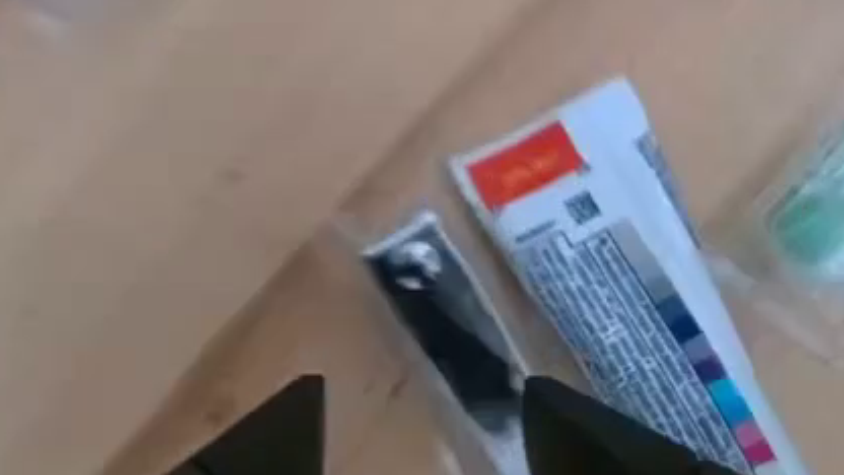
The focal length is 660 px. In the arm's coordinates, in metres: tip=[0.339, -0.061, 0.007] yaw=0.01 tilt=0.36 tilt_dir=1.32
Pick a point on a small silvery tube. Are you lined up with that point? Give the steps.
Small silvery tube: at (449, 327)
Going straight down, the gripper lands at: (413, 396)
Error right in the image ≈ 0.006 m
Error up in the image ≈ 0.013 m
Image right, in the arm's axes = (cos(yaw), sin(yaw)) = (cos(0.01), sin(0.01)) = (1.000, 0.010)
Image up, in the arm's axes = (-sin(yaw), cos(yaw)) = (-0.010, 1.000)
Move = error right * image right + error up * image up = 0.006 * (1.000, 0.010) + 0.013 * (-0.010, 1.000) = (0.006, 0.013) m
Goal = tip + move = (0.339, -0.061) + (0.006, 0.013) = (0.345, -0.048) m
Length of the move = sqrt(0.006^2 + 0.013^2) = 0.014 m
Lined up (within 0.02 m)? 0.014 < 0.02, so yes
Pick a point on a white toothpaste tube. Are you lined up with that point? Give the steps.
White toothpaste tube: at (621, 270)
Going straight down, the gripper lands at: (413, 396)
Error right in the image ≈ 0.036 m
Error up in the image ≈ 0.024 m
Image right, in the arm's axes = (cos(yaw), sin(yaw)) = (cos(0.01), sin(0.01)) = (1.000, 0.010)
Image up, in the arm's axes = (-sin(yaw), cos(yaw)) = (-0.010, 1.000)
Move = error right * image right + error up * image up = 0.036 * (1.000, 0.010) + 0.024 * (-0.010, 1.000) = (0.036, 0.024) m
Goal = tip + move = (0.339, -0.061) + (0.036, 0.024) = (0.375, -0.037) m
Length of the move = sqrt(0.036^2 + 0.024^2) = 0.043 m
Lined up (within 0.02 m)? 0.043 >= 0.02, so no
